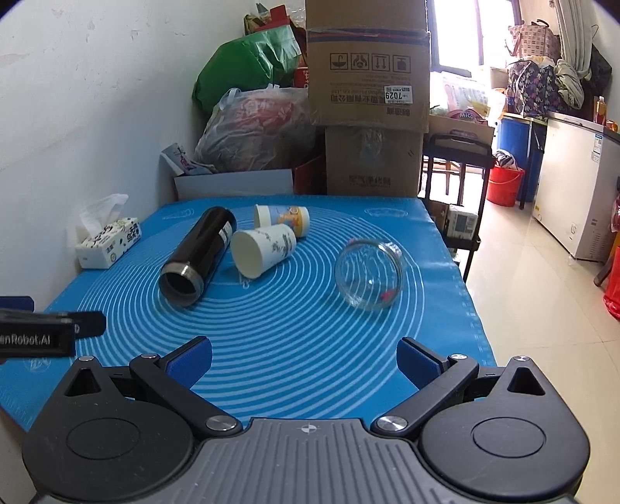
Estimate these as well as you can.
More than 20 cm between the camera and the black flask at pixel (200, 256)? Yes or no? yes
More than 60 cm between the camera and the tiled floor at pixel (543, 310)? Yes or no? yes
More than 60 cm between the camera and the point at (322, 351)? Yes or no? no
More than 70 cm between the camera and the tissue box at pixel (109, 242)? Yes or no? no
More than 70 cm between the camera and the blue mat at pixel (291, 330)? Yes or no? no
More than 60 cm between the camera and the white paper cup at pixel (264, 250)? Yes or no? no
